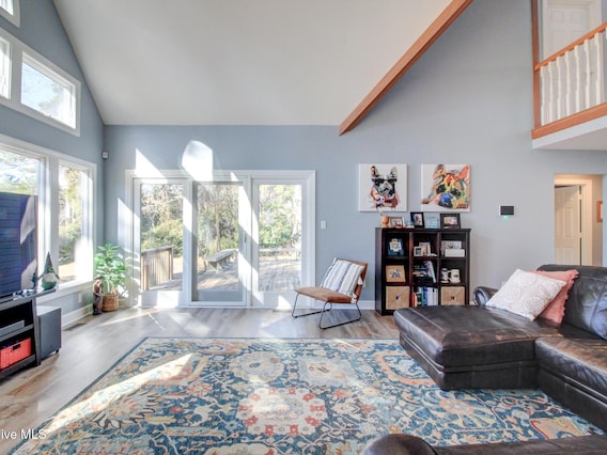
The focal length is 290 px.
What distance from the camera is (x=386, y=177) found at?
4.32m

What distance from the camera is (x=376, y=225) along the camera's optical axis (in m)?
4.36

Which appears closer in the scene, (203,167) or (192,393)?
(192,393)

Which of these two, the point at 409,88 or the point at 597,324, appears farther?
the point at 409,88

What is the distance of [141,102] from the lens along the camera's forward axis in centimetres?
401

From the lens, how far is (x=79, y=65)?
12.1 ft

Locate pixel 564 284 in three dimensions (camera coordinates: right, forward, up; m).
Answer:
(2.23, 2.56, -0.49)

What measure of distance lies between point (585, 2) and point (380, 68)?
3.69 metres

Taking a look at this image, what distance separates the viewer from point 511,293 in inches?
108

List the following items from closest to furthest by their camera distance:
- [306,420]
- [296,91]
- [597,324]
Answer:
[306,420] → [597,324] → [296,91]

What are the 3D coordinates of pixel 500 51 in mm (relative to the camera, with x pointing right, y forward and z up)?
(2900, 4373, 2598)

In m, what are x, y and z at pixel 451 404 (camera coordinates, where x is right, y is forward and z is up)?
(1.03, 2.06, -1.24)

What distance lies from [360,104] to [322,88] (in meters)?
0.60

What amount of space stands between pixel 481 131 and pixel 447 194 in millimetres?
1095

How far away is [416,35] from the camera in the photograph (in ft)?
11.4

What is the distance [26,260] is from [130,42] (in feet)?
9.25

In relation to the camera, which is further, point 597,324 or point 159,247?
point 159,247

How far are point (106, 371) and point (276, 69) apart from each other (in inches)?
152

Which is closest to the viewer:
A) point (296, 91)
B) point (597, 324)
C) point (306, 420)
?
point (306, 420)

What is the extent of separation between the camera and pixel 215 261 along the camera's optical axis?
4327 millimetres

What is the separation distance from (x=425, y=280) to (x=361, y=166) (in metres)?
1.89

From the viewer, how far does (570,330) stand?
2351mm

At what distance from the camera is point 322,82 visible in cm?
392
